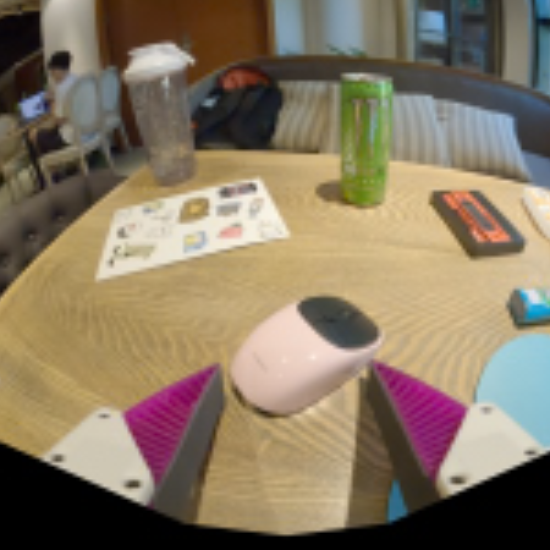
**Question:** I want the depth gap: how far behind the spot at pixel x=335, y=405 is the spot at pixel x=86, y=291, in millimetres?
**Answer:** Roughly 102 mm.

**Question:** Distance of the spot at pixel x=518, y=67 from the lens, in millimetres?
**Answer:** Roughly 1358 mm.

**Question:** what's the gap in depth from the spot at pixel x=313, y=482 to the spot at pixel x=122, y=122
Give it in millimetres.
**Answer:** Roughly 2912 mm.

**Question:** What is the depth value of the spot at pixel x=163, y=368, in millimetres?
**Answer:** Roughly 224 mm.

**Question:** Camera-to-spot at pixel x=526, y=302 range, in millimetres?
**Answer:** Roughly 202 mm.

